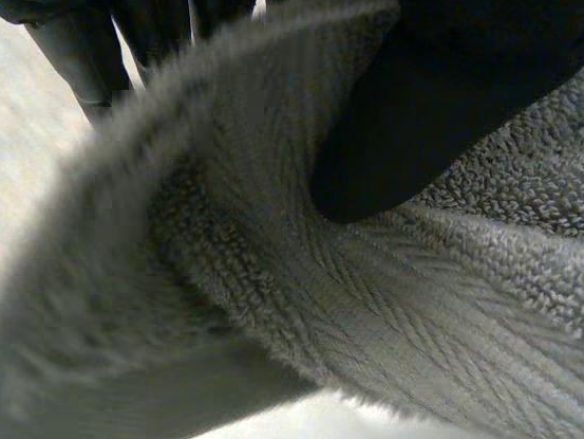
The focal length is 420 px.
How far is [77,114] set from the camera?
49.6cm

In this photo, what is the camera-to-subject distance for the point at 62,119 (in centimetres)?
48.9

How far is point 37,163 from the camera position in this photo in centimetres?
48.3

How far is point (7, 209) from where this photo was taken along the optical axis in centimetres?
47.4

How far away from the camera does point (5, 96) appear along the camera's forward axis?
46.0 centimetres

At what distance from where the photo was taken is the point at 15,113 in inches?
18.34

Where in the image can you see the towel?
(387, 321)

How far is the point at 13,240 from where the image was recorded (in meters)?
0.480

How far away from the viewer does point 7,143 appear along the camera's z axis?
1.530ft
